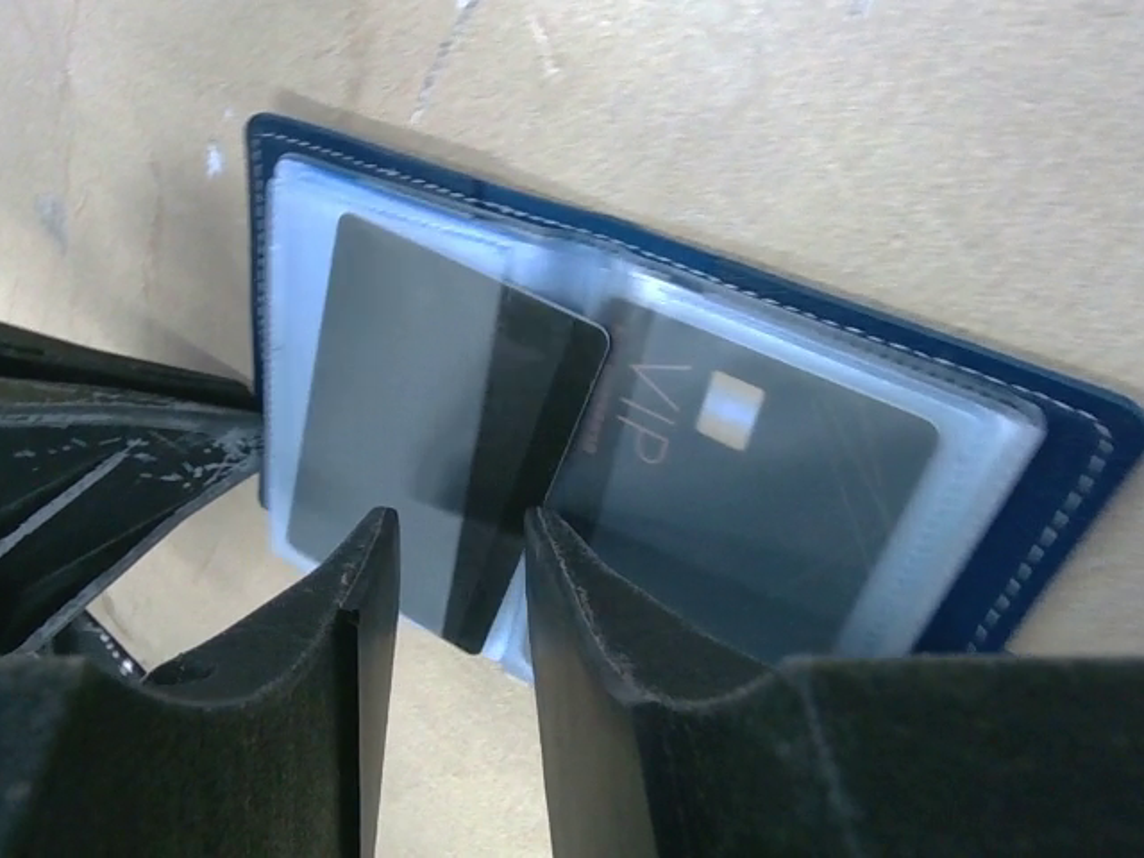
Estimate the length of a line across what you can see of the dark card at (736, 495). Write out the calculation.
Actual span ≈ 5.1 cm
Endpoints: (579, 432), (881, 553)
Span in the image = √((881 - 579)² + (553 - 432)²) = 325 px
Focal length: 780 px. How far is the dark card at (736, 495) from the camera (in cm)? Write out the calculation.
Depth = focal length · actual span / span in the image = 780 · 5.1 / 325 = 12.2 cm
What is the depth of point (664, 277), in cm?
12.3
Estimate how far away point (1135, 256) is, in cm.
9.1
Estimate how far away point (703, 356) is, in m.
0.120
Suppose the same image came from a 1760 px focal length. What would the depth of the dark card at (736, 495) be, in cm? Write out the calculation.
Depth = focal length · actual span / span in the image = 1760 · 5.1 / 325 = 27.6 cm
